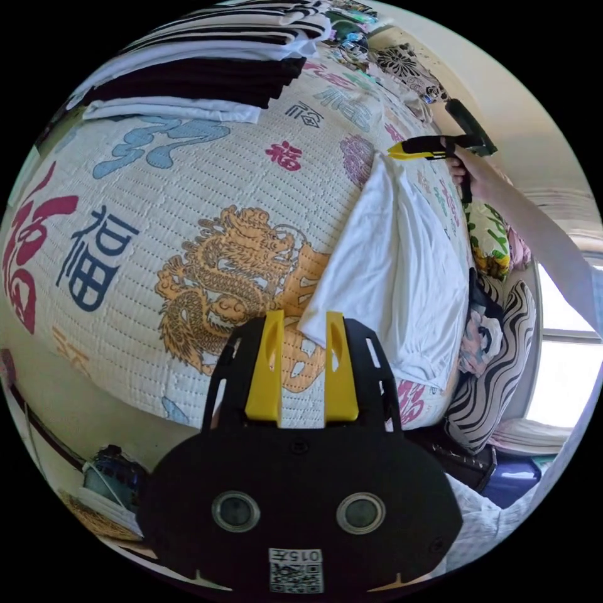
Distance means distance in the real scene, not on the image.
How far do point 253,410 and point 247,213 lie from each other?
149 mm

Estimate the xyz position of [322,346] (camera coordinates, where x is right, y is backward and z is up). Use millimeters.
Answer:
(18, -176, -39)

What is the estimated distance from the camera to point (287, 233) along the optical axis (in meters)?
0.158

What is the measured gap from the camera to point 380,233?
21.0 cm

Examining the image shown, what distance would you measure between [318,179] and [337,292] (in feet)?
0.432

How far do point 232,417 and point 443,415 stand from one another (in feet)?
2.687

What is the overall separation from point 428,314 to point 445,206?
0.401 m

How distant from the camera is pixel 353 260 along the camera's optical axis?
190mm

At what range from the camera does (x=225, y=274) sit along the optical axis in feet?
0.429

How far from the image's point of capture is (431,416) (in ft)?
1.258

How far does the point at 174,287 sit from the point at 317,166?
19.9 centimetres

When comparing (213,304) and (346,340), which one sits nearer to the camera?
(346,340)

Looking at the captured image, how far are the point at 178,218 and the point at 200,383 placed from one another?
0.431 ft

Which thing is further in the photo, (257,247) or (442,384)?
(442,384)

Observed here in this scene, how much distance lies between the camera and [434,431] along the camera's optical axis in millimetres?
510

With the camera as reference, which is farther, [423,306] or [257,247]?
[423,306]

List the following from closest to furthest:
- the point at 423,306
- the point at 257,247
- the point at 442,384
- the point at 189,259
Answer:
the point at 189,259 → the point at 257,247 → the point at 423,306 → the point at 442,384

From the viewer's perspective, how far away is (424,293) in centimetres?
28.2

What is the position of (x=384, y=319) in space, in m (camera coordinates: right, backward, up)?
(0.104, -0.219, -0.015)

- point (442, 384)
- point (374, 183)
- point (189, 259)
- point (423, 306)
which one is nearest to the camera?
point (189, 259)

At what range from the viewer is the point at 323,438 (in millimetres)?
48

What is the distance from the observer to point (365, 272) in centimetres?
19.7

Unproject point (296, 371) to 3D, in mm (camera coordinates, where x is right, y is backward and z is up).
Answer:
(-8, -161, -60)
